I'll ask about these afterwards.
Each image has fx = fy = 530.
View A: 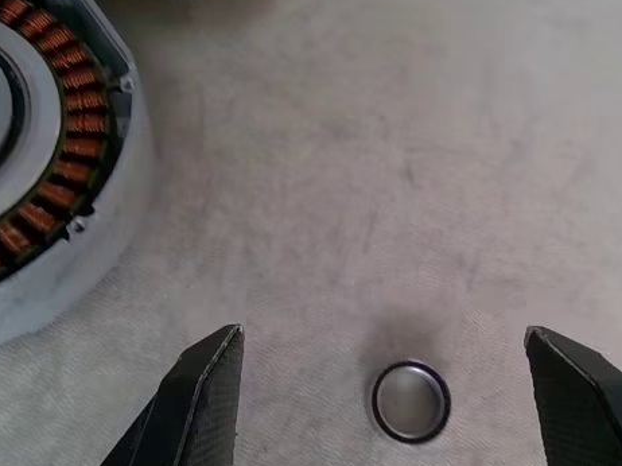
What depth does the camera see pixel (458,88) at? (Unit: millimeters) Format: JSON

{"estimate_mm": 181}

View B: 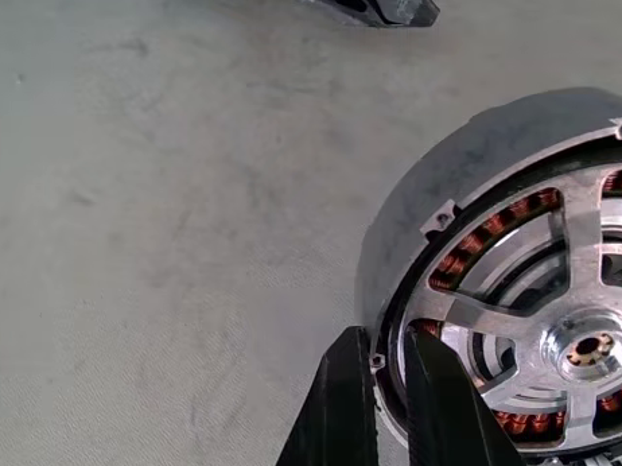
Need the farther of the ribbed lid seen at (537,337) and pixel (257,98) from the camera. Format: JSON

{"estimate": "pixel (257,98)"}

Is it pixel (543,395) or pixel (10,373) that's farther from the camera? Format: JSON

{"estimate": "pixel (10,373)"}

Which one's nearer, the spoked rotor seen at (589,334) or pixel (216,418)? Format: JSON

{"estimate": "spoked rotor seen at (589,334)"}

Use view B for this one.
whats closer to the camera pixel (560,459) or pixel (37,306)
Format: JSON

{"estimate": "pixel (560,459)"}

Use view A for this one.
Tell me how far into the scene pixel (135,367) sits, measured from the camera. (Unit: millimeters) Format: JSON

{"estimate_mm": 122}

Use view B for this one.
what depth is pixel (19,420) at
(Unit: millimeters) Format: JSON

{"estimate_mm": 168}

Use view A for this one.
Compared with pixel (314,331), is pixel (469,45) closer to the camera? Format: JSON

{"estimate": false}

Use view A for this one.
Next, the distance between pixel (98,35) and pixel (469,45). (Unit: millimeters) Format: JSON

{"estimate_mm": 124}

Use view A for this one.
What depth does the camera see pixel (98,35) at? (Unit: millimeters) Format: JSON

{"estimate_mm": 137}

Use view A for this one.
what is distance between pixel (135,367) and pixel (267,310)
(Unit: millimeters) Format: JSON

{"estimate_mm": 34}

